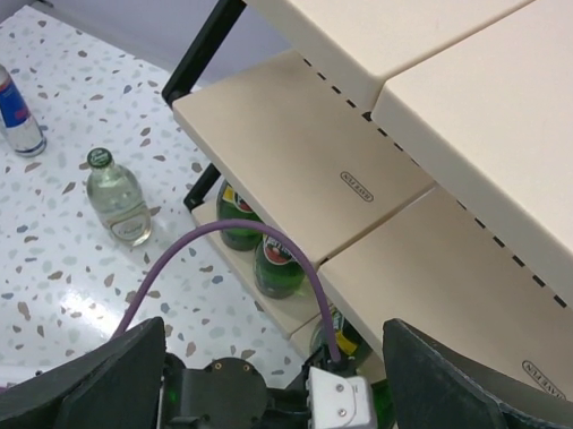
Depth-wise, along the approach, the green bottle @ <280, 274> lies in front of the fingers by 0.253 m.
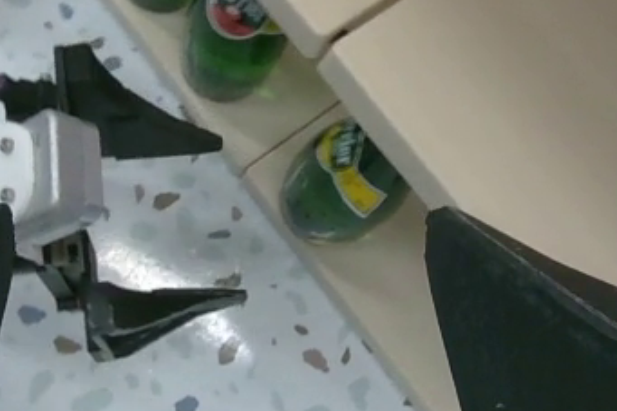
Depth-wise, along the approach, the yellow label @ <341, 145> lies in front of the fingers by 0.163 m.
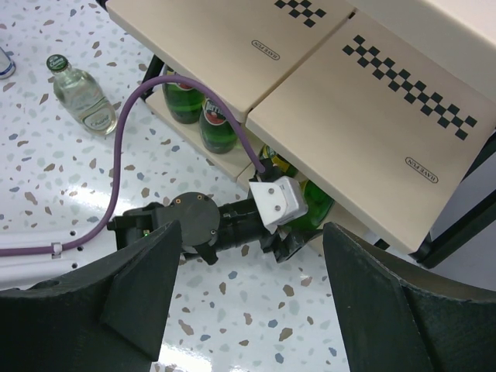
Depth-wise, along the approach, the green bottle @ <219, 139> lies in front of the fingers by 0.296 m.
